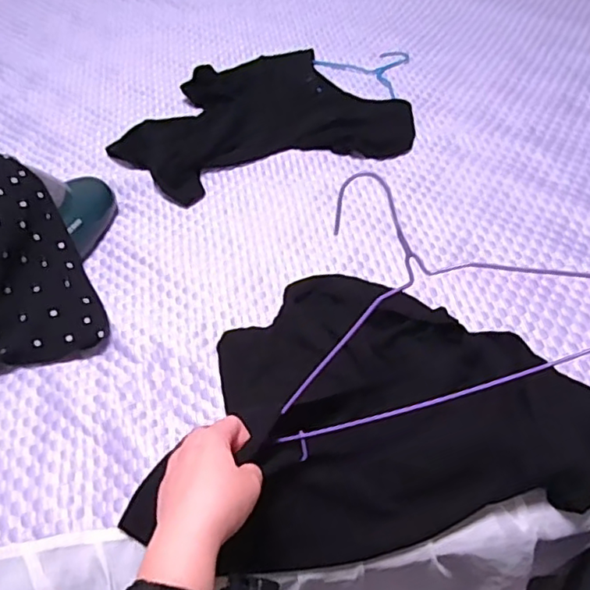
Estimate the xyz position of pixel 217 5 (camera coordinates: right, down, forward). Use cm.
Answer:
(-17.7, -66.1, 129.1)

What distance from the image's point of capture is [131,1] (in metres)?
1.302

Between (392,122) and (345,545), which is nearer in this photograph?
(345,545)

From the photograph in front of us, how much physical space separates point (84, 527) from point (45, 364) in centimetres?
21.0

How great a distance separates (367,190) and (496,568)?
0.528 metres

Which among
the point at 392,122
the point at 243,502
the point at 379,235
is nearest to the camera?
the point at 243,502

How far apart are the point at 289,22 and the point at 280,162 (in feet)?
1.722

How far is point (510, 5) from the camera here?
125.3 centimetres

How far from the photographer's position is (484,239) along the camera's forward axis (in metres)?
0.779

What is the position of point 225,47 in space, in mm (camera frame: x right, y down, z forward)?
(-143, -513, 1175)

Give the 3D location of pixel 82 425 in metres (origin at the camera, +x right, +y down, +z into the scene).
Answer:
(-0.233, 0.143, 0.620)

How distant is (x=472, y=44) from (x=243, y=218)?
0.665m

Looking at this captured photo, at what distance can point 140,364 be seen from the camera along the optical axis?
26.37 inches

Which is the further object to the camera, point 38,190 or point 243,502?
point 38,190

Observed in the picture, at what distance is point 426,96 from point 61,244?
26.86 inches

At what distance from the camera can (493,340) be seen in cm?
64.2

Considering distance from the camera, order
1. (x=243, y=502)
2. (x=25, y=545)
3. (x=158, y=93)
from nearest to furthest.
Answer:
1. (x=243, y=502)
2. (x=25, y=545)
3. (x=158, y=93)

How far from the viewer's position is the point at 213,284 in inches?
29.70

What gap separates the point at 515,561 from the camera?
563mm

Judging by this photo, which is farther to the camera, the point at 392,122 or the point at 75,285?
the point at 392,122

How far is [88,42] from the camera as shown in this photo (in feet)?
3.905

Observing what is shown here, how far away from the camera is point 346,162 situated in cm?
90.5

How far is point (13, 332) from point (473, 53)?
0.973m
